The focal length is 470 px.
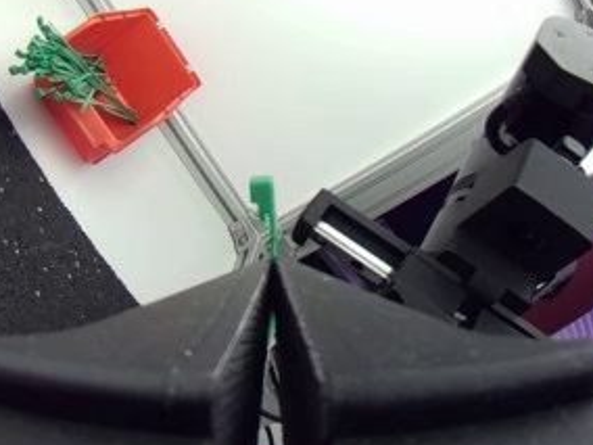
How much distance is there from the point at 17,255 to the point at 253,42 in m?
0.54

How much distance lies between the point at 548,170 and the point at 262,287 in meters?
0.12

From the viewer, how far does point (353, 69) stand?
76.0 cm

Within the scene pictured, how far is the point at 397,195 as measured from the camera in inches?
31.98

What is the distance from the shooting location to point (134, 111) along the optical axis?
2.209ft

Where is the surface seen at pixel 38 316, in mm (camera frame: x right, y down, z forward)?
(-212, 86, 350)

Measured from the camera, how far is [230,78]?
30.56 inches

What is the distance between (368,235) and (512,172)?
0.230 feet

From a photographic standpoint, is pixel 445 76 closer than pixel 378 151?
Yes

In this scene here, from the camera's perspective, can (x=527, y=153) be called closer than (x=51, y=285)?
Yes

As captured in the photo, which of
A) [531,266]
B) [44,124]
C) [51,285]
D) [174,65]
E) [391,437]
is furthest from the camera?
[174,65]

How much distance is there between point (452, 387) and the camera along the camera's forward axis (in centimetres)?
4.1

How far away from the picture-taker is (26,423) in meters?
0.04

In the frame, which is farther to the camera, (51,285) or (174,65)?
(174,65)

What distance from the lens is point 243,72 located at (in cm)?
77.0

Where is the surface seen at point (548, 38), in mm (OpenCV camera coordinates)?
(121, -81, 189)

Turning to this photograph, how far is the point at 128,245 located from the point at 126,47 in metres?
0.30

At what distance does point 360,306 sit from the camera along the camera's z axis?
74 millimetres

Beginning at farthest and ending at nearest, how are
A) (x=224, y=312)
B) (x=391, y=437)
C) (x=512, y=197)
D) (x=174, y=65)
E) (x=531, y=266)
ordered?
(x=174, y=65)
(x=531, y=266)
(x=512, y=197)
(x=224, y=312)
(x=391, y=437)

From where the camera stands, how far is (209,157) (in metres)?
0.82

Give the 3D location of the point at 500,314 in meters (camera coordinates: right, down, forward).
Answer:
(0.086, 0.041, 0.186)

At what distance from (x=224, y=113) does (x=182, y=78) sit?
0.16m

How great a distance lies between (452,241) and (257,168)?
673mm
